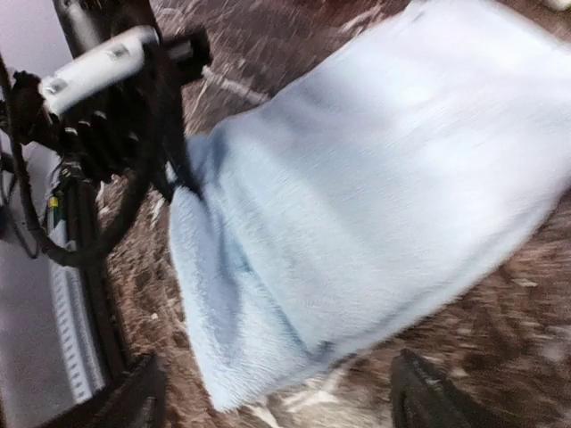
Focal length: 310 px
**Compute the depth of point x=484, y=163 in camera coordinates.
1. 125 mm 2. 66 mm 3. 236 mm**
1.

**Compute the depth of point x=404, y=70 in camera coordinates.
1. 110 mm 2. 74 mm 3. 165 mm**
3.

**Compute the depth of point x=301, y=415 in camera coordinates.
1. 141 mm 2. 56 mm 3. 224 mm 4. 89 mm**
1.

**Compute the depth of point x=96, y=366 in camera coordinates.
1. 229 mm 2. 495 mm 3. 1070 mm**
1.

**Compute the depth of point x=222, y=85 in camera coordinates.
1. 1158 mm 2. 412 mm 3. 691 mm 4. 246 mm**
4.

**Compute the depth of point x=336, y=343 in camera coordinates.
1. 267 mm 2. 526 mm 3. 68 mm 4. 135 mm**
4.

